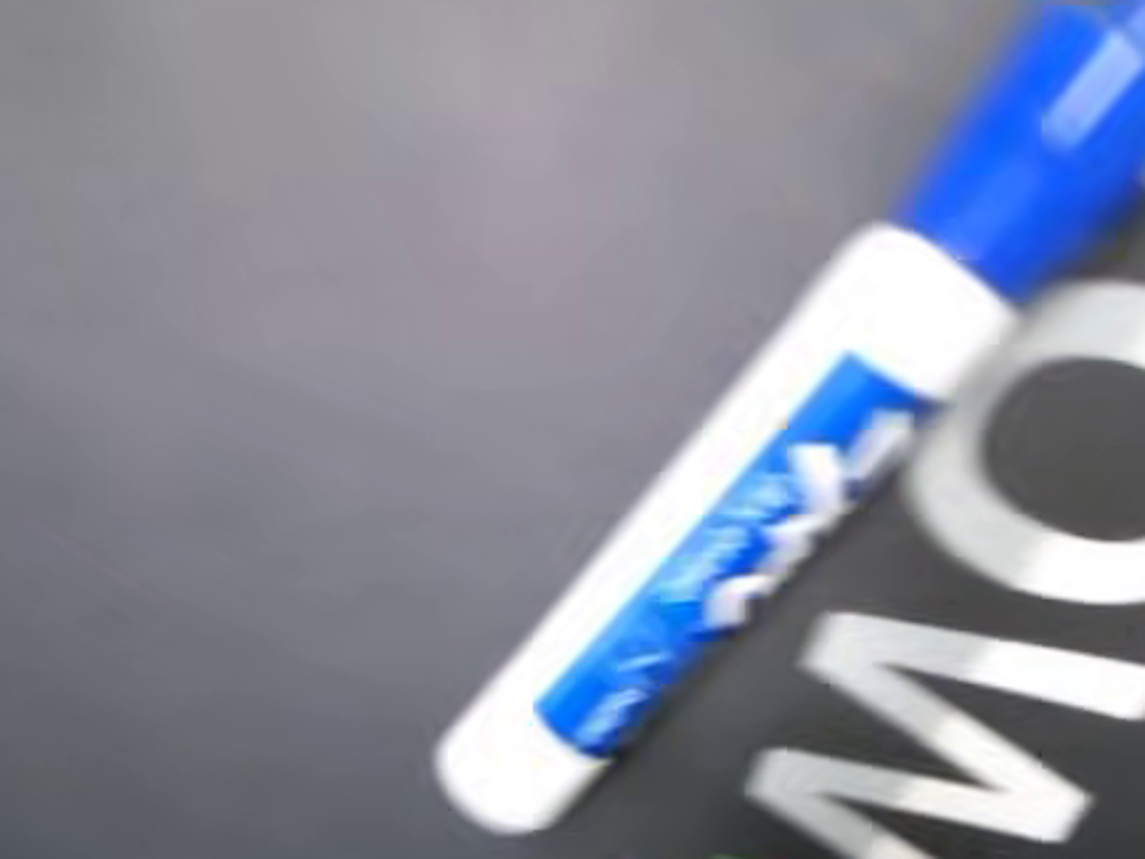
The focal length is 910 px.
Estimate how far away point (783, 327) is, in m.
0.11
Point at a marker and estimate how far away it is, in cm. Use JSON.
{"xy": [1082, 102], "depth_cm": 8.2}
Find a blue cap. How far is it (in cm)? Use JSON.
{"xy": [1048, 155], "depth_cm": 8.4}
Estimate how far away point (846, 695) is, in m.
0.13
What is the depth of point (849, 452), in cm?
10.3
